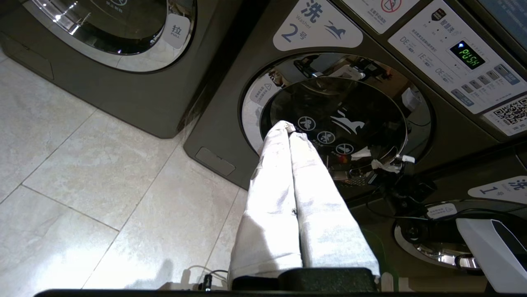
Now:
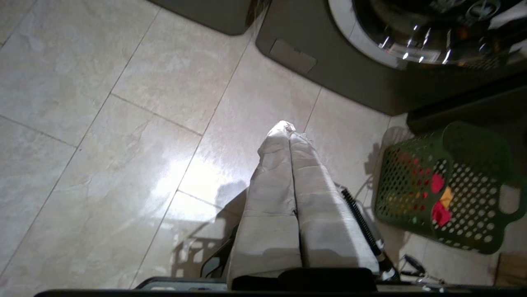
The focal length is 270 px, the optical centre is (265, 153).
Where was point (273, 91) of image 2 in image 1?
[195, 190]
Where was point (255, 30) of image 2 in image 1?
[184, 135]
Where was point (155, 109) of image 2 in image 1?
[70, 202]
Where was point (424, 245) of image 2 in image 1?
out of view
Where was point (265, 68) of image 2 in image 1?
[190, 168]
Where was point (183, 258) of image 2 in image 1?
out of view
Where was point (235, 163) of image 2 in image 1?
[151, 260]
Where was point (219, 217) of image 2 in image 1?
out of view
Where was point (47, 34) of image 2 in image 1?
out of view
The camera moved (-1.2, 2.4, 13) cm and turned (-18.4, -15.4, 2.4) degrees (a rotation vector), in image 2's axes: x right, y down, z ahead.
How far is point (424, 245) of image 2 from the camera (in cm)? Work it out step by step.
Match in image 1: out of view, so can't triangulate
Depth by eye ≈ 114.1 cm
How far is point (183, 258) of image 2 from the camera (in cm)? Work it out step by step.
Match in image 1: out of view, so can't triangulate
Depth by eye ≈ 91.8 cm
